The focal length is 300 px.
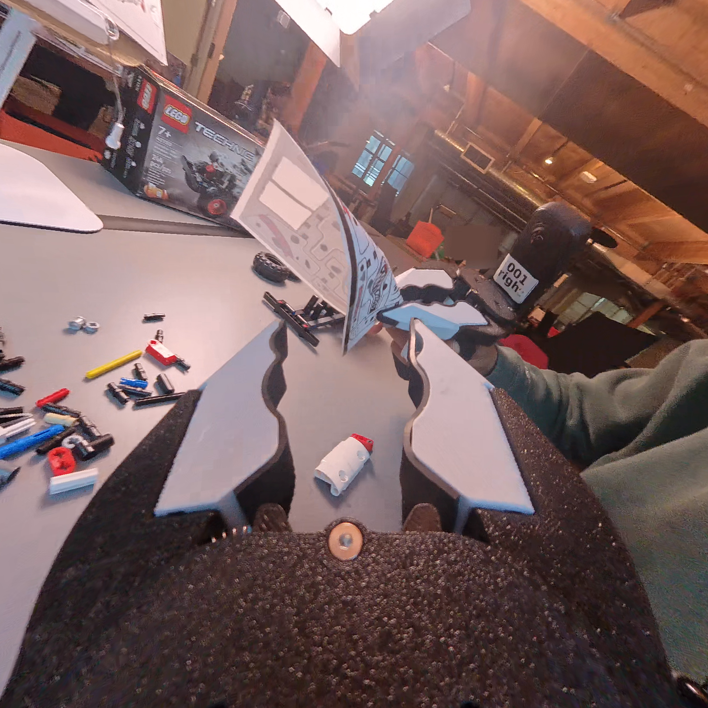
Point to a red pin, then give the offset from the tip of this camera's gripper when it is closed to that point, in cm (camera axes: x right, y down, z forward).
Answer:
[362, 439], offset (0.8, 9.3, 12.1)

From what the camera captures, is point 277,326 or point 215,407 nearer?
point 215,407

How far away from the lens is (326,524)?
20.0cm

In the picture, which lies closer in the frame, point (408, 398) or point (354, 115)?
point (408, 398)

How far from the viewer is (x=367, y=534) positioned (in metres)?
0.054

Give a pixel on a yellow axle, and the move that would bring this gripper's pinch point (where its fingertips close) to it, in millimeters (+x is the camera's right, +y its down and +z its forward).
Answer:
[113, 364], offset (-161, 21, 46)

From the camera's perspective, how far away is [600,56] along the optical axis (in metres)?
2.793

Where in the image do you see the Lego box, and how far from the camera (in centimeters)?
[184, 165], 42.3 centimeters

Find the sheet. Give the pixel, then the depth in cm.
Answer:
(306, 229), 16.6 cm

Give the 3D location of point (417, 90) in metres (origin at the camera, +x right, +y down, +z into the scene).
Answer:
(1.003, -4.148, 4.683)

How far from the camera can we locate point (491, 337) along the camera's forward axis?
242mm

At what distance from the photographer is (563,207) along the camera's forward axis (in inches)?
9.08

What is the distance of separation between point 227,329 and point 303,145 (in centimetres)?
333.6

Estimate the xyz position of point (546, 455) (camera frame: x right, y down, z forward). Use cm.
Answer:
(4.7, 2.5, 7.2)

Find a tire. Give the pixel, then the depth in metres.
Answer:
(270, 266), 0.438 metres

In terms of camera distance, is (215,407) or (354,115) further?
(354,115)

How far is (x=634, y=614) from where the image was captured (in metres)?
0.047

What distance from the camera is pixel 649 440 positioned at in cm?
30.7

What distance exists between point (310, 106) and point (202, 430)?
2.691 metres

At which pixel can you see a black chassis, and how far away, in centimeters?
(302,314), 40.9 centimeters

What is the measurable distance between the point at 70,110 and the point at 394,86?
163.41 inches

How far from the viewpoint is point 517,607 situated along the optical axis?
0.146 feet

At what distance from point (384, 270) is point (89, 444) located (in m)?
0.181
